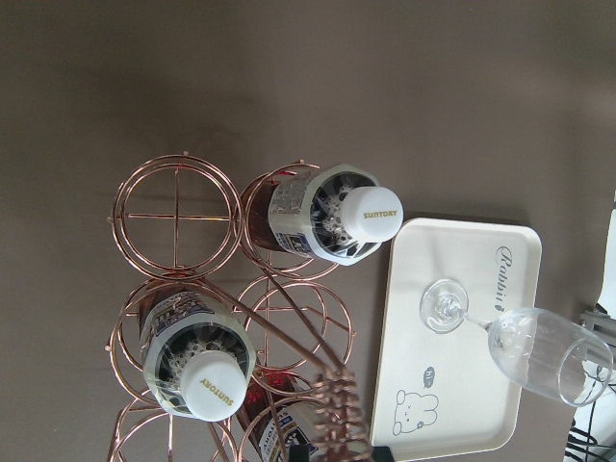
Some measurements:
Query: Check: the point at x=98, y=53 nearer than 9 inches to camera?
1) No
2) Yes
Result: 1)
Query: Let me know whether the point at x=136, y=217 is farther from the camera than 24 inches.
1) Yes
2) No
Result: 2)
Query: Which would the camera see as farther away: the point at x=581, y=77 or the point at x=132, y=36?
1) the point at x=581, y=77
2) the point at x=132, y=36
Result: 1)
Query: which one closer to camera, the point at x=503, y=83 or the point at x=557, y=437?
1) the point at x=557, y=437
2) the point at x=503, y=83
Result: 2)
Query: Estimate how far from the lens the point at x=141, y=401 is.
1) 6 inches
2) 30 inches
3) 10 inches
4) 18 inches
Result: 4)
